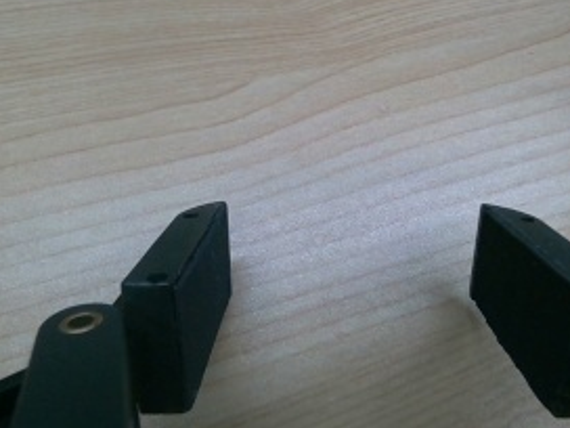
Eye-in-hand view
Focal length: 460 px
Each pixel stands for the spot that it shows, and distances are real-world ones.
The Euclidean distance from the spot at pixel 256,196 to the spot at pixel 170,261 measures 5.3 cm.
The distance between the lens and the spot at pixel 256,196 is 12.3 cm.
The image puts the spot at pixel 445,366 at a depth of 10.4 cm.
From where the picture was taken, the spot at pixel 17,13 is about 15.2 cm away.
The distance from the camera to the spot at pixel 11,212 is 12.1 cm.
The estimated distance from the spot at pixel 445,366 to the spot at pixel 17,13 is 16.8 cm.
The distance from the camera to the spot at pixel 170,261 is 7.3 cm.
